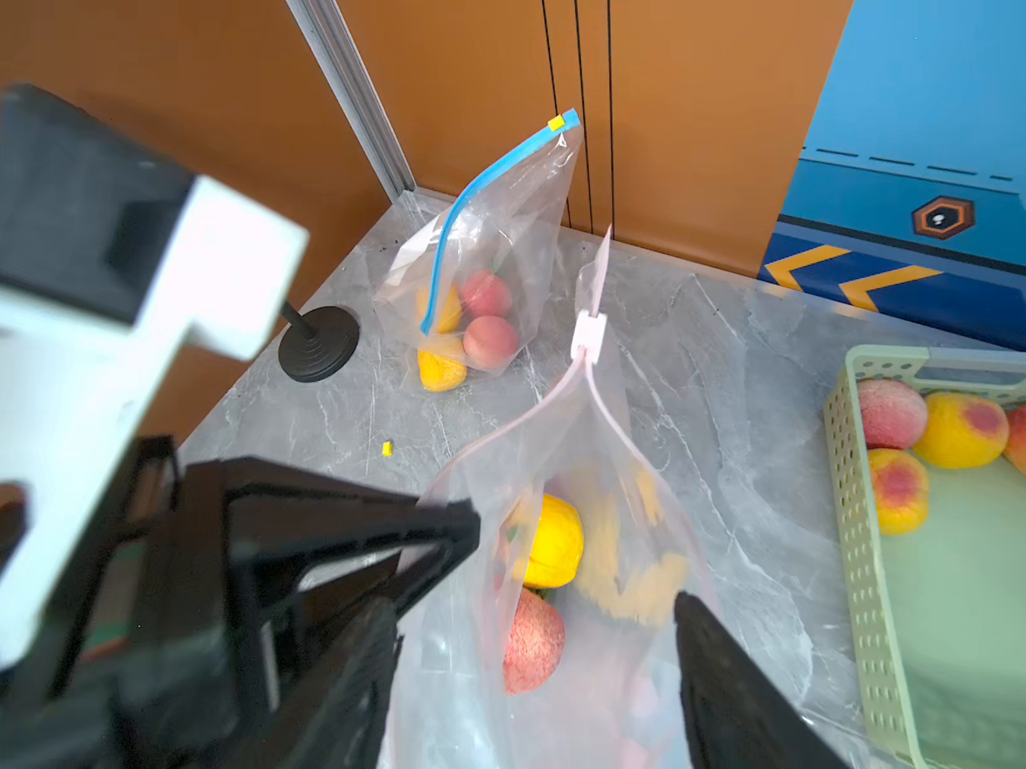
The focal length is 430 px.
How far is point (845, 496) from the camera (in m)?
0.38
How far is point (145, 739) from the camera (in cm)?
7.3
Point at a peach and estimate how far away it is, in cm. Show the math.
Position in the image: (892, 404)
Edges: (892, 380), (892, 447)
Size in pixels = 447 - 380 = 67 px
Actual size: about 5.6 cm
Depth = focal length * actual size / size in pixels = 430 * 5.6 / 67 = 35.9 cm
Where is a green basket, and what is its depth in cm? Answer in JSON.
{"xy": [1007, 607], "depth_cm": 34.4}
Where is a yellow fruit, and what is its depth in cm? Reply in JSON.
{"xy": [965, 439], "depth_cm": 36.4}
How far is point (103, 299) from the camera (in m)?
0.07
